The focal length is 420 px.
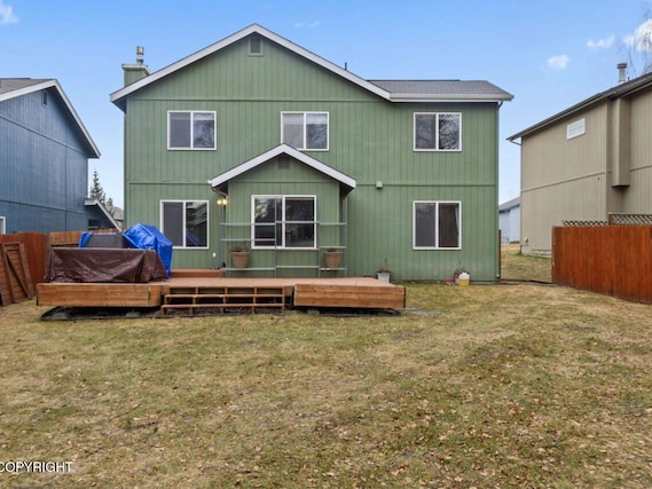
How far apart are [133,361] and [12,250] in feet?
21.6

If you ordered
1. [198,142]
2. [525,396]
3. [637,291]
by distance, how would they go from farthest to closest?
[198,142] → [637,291] → [525,396]

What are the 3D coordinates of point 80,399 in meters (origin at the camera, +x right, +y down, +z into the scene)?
(-2.53, 1.59, 4.23)

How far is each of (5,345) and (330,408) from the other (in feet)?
17.3

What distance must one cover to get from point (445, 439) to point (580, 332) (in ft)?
15.0

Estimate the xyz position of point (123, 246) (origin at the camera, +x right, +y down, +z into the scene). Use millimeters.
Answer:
(-4525, 49, 9191)

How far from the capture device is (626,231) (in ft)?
32.1

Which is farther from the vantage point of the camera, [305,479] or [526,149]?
[526,149]

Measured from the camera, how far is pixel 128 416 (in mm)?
3840

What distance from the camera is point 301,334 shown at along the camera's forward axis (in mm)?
6700

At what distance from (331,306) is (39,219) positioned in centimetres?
1425

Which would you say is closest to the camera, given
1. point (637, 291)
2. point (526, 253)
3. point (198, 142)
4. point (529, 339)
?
point (529, 339)

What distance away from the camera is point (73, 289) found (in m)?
7.63

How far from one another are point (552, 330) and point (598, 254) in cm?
524

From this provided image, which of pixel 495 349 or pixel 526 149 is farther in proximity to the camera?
pixel 526 149

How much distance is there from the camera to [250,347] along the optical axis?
6.00 m

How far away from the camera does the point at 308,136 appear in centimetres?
1244

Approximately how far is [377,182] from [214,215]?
4894 millimetres

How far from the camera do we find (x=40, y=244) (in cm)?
1100

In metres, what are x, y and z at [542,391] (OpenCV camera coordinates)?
(2.25, 1.53, 4.40)

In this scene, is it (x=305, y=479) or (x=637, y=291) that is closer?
(x=305, y=479)

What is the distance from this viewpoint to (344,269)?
11077mm

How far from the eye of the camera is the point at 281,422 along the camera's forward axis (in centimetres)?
372
